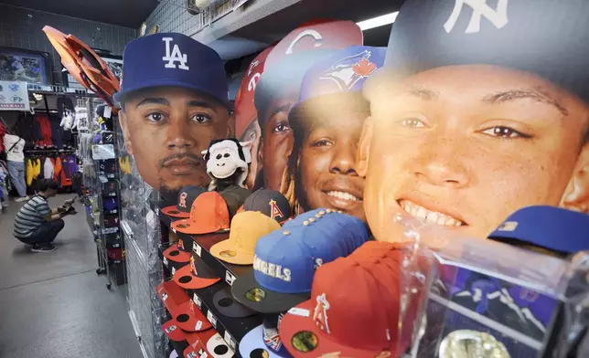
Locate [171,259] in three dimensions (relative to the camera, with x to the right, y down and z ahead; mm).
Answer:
(-715, 470, 1796)

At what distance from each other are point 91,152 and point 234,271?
3457mm

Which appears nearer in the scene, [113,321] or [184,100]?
[184,100]

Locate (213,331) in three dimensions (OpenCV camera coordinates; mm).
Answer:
(-416, 782, 1588)

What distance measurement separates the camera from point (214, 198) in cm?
154

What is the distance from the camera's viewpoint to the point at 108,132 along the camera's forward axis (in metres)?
3.60

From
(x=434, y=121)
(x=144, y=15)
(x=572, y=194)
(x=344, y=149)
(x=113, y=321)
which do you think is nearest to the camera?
(x=572, y=194)

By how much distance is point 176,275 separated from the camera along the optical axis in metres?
1.56

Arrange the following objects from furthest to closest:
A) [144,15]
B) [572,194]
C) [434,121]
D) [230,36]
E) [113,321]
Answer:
[144,15]
[113,321]
[230,36]
[434,121]
[572,194]

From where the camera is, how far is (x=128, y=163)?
9.01 feet

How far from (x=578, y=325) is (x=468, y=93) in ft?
2.07

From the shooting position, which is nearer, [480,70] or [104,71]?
[480,70]

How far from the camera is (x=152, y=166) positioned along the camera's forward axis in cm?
240

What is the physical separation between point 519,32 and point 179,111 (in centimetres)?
209

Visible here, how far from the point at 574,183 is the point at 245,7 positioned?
1381 millimetres

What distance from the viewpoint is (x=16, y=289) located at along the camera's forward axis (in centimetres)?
327

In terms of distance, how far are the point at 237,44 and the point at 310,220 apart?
138 cm

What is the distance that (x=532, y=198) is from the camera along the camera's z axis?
2.38ft

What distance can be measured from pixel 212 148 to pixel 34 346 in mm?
2267

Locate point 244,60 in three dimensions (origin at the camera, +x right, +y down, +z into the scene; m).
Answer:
(-0.37, -0.87, 2.27)

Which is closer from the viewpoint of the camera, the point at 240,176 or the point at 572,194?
the point at 572,194

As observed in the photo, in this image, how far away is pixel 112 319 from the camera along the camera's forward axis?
284 cm

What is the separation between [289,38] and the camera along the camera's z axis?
1.50 metres
